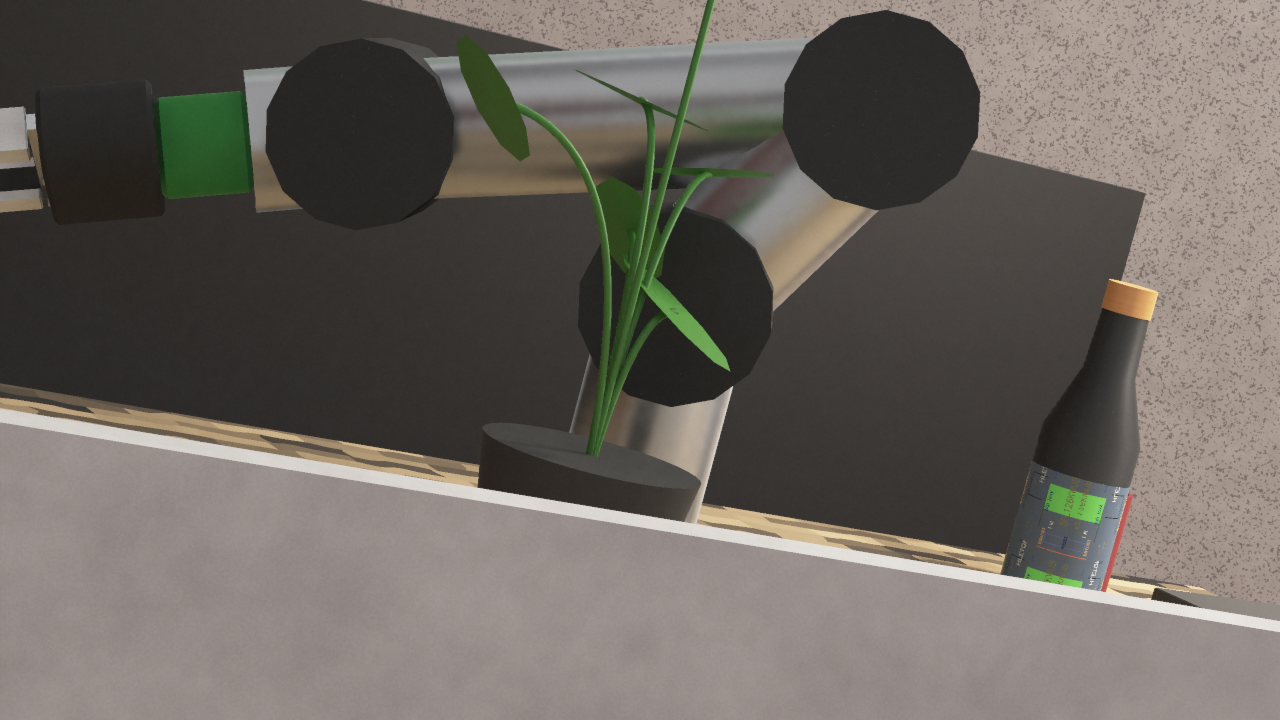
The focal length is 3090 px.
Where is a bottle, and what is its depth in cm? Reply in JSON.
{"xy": [1085, 455], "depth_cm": 181.7}
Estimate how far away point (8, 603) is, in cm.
87.7
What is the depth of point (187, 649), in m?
0.91
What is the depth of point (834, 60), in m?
1.63
